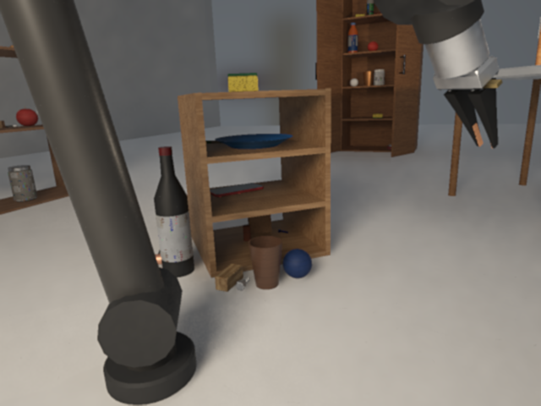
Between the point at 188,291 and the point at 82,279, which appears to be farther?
the point at 82,279

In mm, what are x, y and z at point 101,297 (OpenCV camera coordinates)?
(-364, 202, 813)

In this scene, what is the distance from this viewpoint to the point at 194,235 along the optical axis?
3.504 feet

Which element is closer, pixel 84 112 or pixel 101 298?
pixel 84 112

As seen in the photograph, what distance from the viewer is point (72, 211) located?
1497mm

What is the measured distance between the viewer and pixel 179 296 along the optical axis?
22.73 inches

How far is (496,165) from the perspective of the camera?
205.8cm

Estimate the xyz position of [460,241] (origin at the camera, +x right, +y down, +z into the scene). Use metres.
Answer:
(0.519, 0.105, 1.036)

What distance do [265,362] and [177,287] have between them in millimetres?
179

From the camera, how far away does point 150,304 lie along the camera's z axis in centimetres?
49.0

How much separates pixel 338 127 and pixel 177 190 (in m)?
2.091

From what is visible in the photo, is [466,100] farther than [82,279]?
No

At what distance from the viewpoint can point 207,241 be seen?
862 millimetres

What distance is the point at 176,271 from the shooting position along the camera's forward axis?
0.886 m

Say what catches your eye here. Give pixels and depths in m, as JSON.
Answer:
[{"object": "plate", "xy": [254, 137], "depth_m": 1.050}, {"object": "ball", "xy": [297, 263], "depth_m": 0.827}, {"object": "phone", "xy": [235, 189], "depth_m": 1.057}, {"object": "bottle", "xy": [172, 219], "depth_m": 0.853}]

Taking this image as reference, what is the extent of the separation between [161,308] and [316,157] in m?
0.585

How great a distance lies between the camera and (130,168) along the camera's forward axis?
242.9cm

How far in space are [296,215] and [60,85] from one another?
2.586ft
